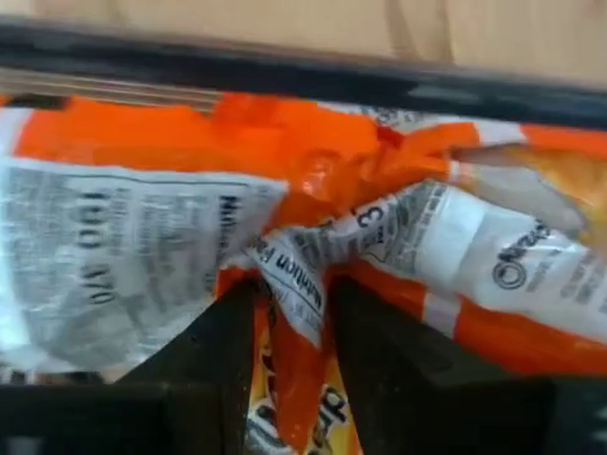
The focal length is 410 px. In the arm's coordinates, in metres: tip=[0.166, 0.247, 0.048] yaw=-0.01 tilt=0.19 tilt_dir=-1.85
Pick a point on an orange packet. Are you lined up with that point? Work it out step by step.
Orange packet: pixel (168, 216)
Where the gripper would land: (295, 297)
Error right in the image ~ -0.027 m
Error up in the image ~ 0.031 m
Image right, in the arm's axes = (cos(yaw), sin(yaw)) = (cos(-0.01), sin(-0.01)) = (1.000, -0.010)
Image up, in the arm's axes = (-sin(yaw), cos(yaw)) = (0.010, 1.000)
Move = error right * image right + error up * image up = -0.027 * (1.000, -0.010) + 0.031 * (0.010, 1.000) = (-0.027, 0.031) m
Goal = tip + move = (0.166, 0.247) + (-0.027, 0.031) = (0.139, 0.278) m
Length of the move = sqrt((-0.027)**2 + 0.031**2) = 0.041 m
Lined up (within 0.02 m)? 0.041 >= 0.02, so no
